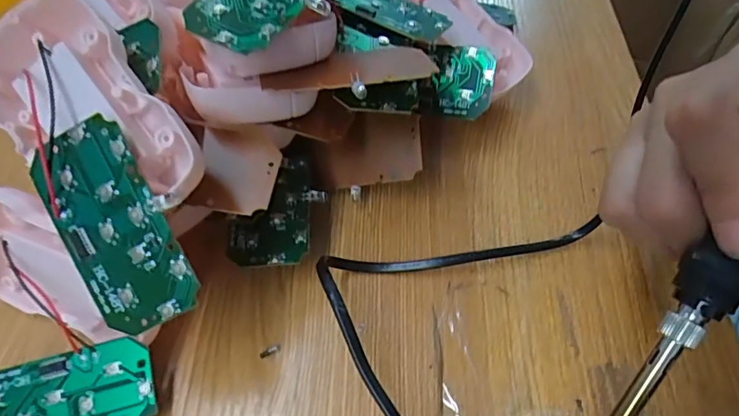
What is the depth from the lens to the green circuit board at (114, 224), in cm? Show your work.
Opposite edges: (64, 131), (163, 323)
Actual size across the line of sight ~ 7.6 cm
Size in the image = sqrt((163 - 64)**2 + (323 - 131)**2) = 216 px
Focal length ~ 490 px
Distance = focal length * actual size / size in the image = 490 * 7.6 / 216 = 17.2 cm
